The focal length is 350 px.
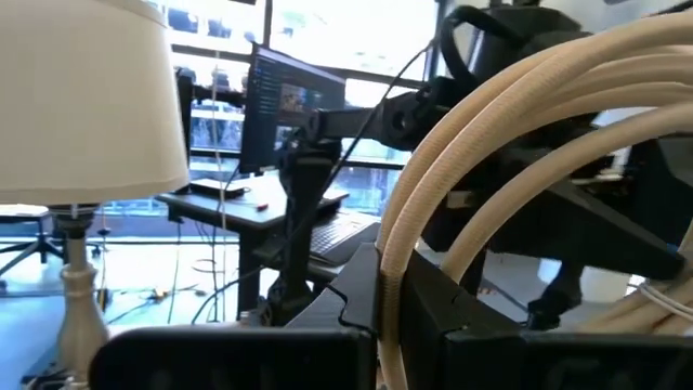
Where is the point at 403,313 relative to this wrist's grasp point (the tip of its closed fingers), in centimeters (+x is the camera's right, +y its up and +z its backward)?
(0.3, -0.8, 2.6)

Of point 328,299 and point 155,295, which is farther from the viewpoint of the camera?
point 155,295

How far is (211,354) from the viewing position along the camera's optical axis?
0.035 meters

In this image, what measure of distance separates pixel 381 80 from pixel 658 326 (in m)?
3.684

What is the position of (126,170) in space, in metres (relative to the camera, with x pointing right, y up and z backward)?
(-0.228, 0.029, -0.354)

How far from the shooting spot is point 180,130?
0.437 m

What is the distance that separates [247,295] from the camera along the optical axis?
3.343 feet

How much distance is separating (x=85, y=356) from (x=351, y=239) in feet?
2.558

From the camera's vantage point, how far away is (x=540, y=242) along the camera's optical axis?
0.178m

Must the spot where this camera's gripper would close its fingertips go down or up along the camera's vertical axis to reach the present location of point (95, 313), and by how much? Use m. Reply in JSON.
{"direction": "down", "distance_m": 0.135}

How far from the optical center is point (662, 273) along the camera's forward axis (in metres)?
0.139

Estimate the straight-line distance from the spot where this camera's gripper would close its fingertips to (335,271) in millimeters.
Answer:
856

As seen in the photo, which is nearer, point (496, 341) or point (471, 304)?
point (496, 341)

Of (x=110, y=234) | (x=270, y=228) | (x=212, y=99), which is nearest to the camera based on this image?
(x=270, y=228)

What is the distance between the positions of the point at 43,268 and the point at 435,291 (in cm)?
338.9

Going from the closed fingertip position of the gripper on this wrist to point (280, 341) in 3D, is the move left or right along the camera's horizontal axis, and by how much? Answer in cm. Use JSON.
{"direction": "left", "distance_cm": 1.7}

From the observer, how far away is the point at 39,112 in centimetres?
30.9

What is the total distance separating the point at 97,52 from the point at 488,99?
0.383 metres

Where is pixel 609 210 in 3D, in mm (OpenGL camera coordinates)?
(117, -5, -156)

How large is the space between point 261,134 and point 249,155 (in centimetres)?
7.7

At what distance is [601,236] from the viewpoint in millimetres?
153

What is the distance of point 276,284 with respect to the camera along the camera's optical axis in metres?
0.610

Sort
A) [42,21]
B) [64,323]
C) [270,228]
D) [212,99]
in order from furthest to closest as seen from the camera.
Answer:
[212,99]
[270,228]
[64,323]
[42,21]

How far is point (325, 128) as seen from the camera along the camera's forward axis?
1.551 feet

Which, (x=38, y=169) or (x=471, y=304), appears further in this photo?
(x=38, y=169)

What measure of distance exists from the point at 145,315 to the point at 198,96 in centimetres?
155.8

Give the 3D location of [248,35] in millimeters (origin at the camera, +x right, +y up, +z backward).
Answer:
(-892, 1439, -3068)
